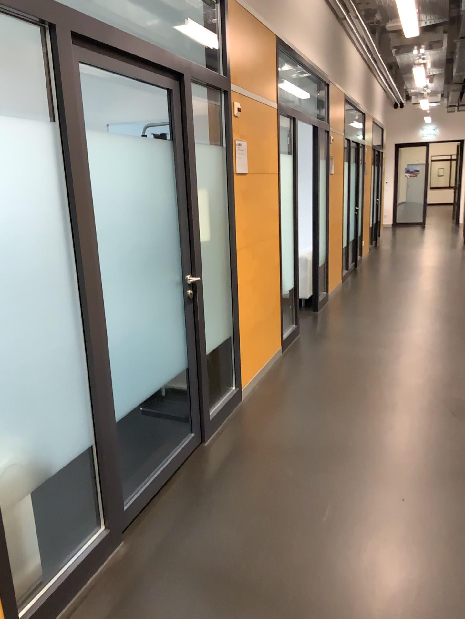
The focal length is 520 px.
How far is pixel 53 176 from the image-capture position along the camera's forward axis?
6.06ft

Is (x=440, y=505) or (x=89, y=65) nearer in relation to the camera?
(x=89, y=65)

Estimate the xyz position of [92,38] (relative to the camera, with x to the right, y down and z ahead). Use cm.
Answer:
(-54, -103, 200)

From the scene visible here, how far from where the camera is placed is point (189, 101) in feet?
9.20

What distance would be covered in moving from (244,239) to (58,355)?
2023mm

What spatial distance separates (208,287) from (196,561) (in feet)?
5.17

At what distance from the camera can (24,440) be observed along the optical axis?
173 centimetres

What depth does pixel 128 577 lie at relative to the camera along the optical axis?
6.73ft

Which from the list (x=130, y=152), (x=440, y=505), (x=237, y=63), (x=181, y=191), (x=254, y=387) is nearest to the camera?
(x=130, y=152)

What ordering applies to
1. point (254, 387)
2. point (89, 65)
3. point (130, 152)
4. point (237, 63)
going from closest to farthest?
point (89, 65) → point (130, 152) → point (237, 63) → point (254, 387)

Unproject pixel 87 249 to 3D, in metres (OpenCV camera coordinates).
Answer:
(-0.55, -0.20, 1.96)

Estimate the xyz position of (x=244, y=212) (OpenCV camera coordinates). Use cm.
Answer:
(9, -63, 363)

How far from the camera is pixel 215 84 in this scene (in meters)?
3.03

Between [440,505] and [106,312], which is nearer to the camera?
[106,312]

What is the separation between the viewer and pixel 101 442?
2.08 m

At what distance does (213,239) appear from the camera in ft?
10.6

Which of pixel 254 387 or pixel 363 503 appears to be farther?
pixel 254 387

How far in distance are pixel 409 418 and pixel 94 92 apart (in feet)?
10.8

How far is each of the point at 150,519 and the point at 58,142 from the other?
1.69 metres

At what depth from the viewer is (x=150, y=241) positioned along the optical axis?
2.49 m

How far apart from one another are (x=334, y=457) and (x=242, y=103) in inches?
91.1

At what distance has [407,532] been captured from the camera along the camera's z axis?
225cm

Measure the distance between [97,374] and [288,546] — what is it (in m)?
1.08
